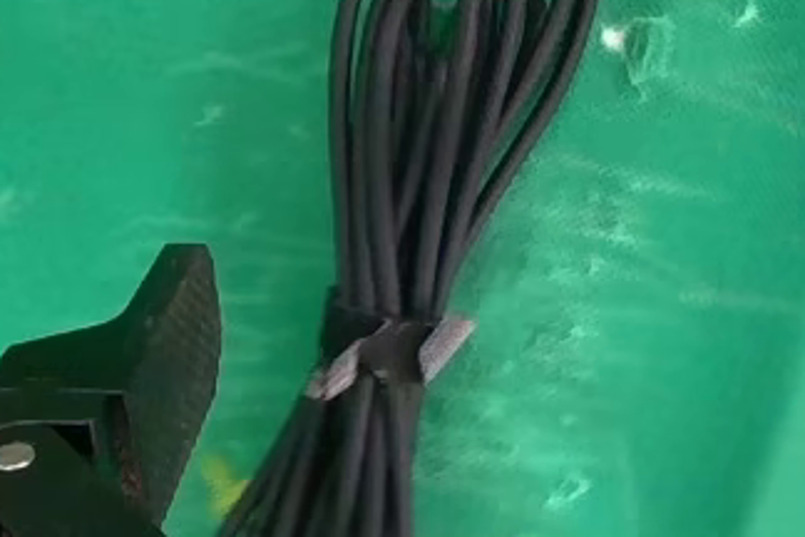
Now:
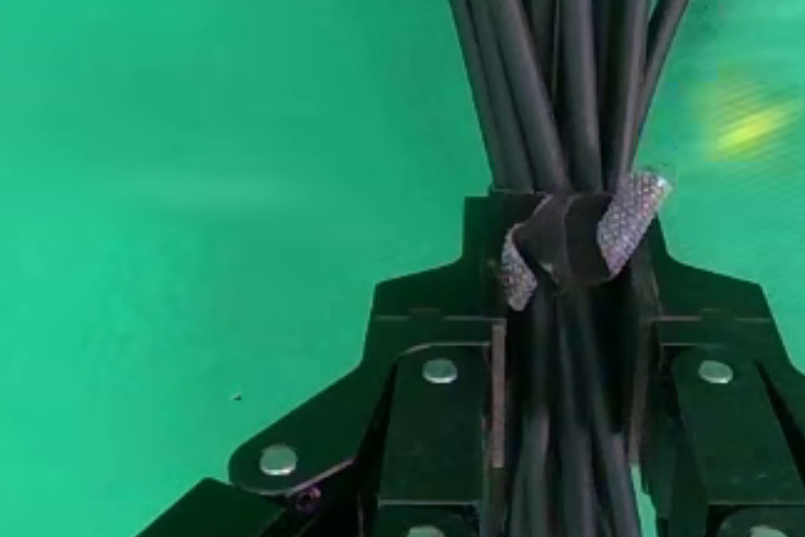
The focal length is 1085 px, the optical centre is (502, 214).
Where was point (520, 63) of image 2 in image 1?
moved
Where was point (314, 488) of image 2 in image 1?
on the gripper
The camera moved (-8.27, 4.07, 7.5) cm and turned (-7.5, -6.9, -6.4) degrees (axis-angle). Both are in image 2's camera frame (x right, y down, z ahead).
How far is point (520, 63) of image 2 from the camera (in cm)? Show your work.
Match in image 1: it moved, so can't triangulate
Depth by eye ≈ 14.5 cm
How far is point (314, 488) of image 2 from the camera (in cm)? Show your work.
Match in image 1: it moves with the camera, so can't triangulate
Depth by eye ≈ 10.5 cm
